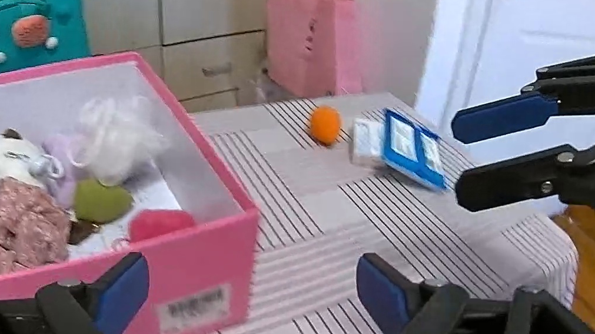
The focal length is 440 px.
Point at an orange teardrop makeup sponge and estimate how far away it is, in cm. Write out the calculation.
Position in the image: (325, 119)
Opposite edges: (322, 144), (327, 106)
Apparent size = √((327 − 322)² + (144 − 106)²) = 38 px
Real size ≈ 4.7 cm
Distance = focal length × real size ÷ apparent size = 440 × 4.7 ÷ 38 = 54.4 cm
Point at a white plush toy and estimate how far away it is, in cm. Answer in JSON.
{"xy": [5, 154], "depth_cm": 35.8}
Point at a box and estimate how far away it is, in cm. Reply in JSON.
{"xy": [205, 263], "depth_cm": 25.3}
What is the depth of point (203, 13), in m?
1.229
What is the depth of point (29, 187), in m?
0.344
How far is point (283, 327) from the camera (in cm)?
31.8
